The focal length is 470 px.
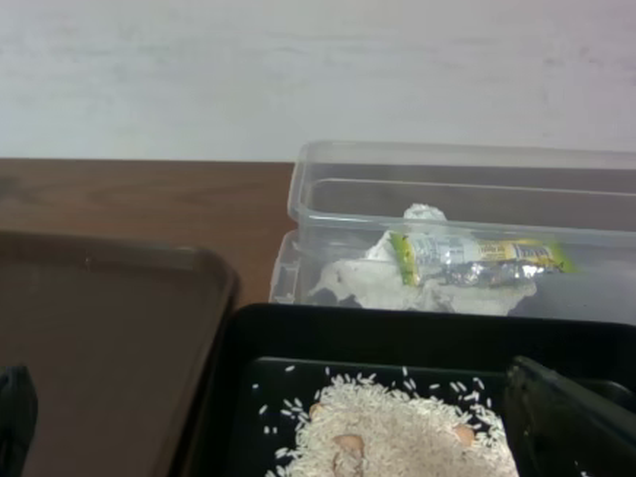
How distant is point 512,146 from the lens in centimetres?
61.5

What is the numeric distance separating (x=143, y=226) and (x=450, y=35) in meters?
0.39

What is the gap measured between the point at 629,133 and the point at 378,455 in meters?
0.54

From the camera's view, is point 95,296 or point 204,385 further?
point 95,296

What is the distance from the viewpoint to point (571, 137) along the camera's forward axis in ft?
2.01

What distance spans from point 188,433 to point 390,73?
0.45m

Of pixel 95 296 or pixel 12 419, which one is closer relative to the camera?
pixel 12 419

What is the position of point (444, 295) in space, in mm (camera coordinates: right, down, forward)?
(90, 41, 359)

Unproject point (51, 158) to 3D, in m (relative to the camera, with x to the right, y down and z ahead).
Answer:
(-0.358, -0.108, 0.595)

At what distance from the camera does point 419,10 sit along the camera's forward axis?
1.730 feet

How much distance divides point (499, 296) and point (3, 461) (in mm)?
337

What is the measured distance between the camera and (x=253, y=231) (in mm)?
467

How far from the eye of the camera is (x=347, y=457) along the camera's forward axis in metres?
0.26

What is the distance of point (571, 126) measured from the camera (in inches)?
23.76

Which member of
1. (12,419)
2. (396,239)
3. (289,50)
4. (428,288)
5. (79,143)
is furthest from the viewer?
(79,143)

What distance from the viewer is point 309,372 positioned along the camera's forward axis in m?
0.32

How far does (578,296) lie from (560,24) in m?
0.33

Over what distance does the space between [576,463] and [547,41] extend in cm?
57.9

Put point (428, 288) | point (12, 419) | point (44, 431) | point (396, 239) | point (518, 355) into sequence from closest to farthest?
point (12, 419) < point (44, 431) < point (518, 355) < point (428, 288) < point (396, 239)

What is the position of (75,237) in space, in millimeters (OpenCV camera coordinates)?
(-225, -1, 415)

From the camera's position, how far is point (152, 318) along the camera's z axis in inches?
13.70

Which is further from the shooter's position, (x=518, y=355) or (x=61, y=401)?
(x=518, y=355)

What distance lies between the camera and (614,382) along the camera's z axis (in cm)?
32.3
